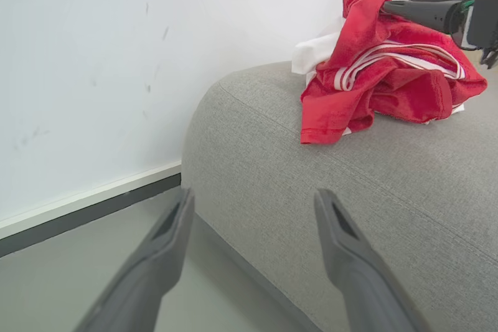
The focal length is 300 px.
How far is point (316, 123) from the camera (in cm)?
34.9
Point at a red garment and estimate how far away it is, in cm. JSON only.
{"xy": [391, 75], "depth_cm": 34.8}
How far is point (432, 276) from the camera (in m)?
0.298
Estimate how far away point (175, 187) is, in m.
0.693
